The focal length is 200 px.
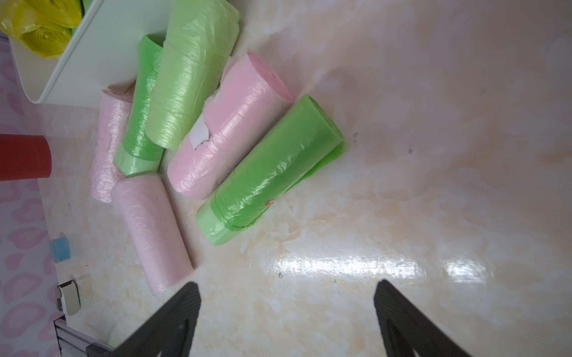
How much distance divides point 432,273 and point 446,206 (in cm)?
4.7

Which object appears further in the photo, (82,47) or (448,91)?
(82,47)

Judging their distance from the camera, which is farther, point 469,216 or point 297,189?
point 297,189

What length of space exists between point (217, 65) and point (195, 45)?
0.022 metres

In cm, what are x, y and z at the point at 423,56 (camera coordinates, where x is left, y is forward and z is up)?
(-9.5, 13.5, 7.7)

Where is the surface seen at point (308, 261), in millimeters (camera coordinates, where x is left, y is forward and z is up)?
(-24, 189, -72)

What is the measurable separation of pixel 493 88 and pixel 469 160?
0.042m

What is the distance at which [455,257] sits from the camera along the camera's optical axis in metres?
0.138

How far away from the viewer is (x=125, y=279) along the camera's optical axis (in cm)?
35.2

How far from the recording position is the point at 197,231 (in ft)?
0.837

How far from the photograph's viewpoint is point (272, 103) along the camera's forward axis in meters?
0.149

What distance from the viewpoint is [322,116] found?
13.4 centimetres

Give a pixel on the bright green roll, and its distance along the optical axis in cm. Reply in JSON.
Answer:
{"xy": [271, 167], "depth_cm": 15.1}

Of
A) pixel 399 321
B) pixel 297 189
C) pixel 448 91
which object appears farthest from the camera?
pixel 297 189

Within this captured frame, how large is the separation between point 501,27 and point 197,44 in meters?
0.206

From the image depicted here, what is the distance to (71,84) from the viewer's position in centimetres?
23.2

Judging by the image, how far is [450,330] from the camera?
144 mm

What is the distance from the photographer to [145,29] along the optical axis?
0.198m
